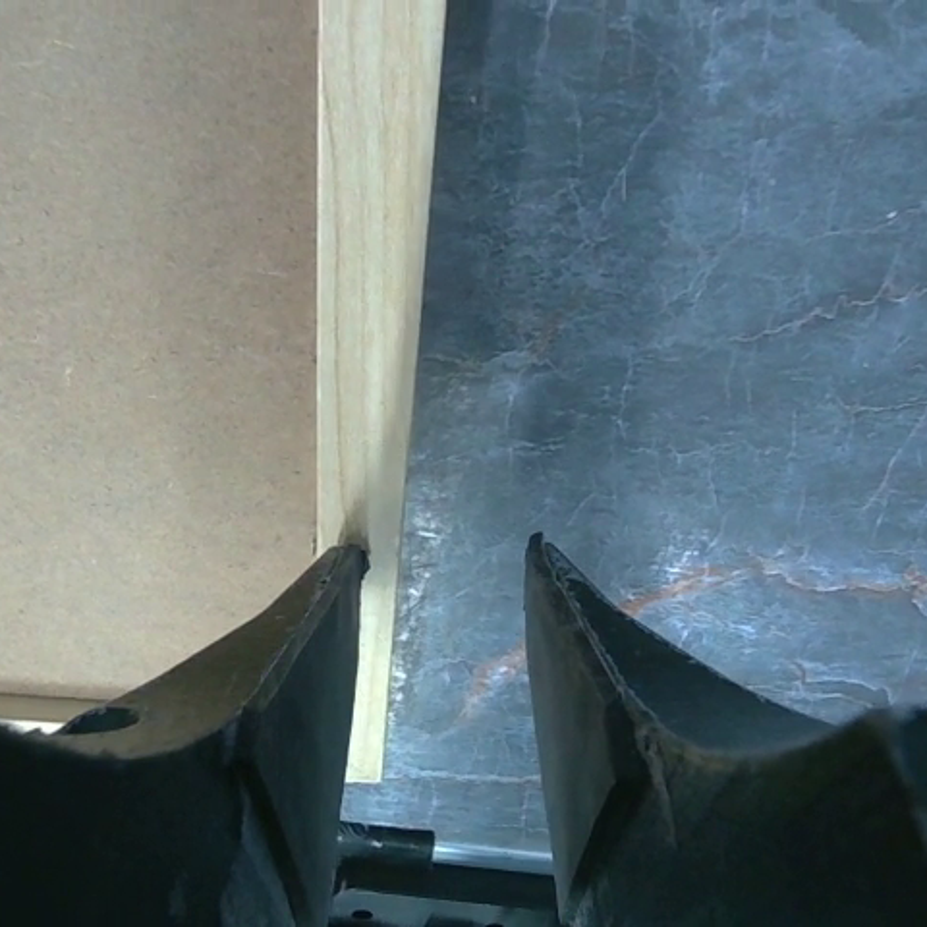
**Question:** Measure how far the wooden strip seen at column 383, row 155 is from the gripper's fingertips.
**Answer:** approximately 6.9cm

